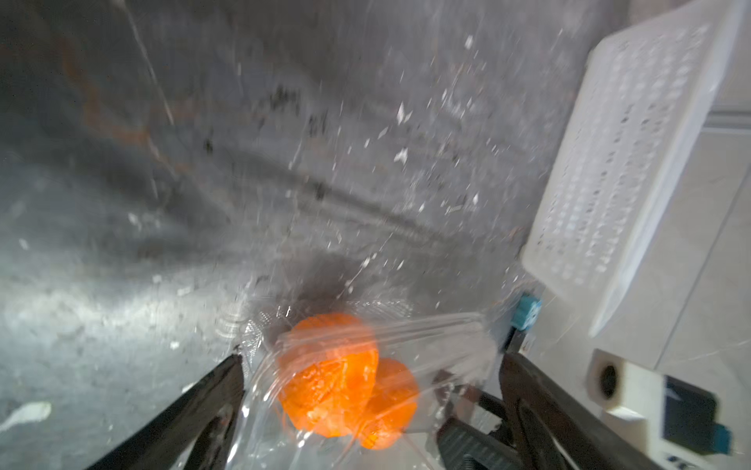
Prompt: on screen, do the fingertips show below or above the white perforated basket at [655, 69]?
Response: Below.

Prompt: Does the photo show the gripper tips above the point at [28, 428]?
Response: Yes.

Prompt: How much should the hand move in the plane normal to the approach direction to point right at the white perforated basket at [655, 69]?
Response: 27.6 centimetres to the right, 9.9 centimetres up.

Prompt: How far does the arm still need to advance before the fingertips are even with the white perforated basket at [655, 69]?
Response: 23.1 centimetres.

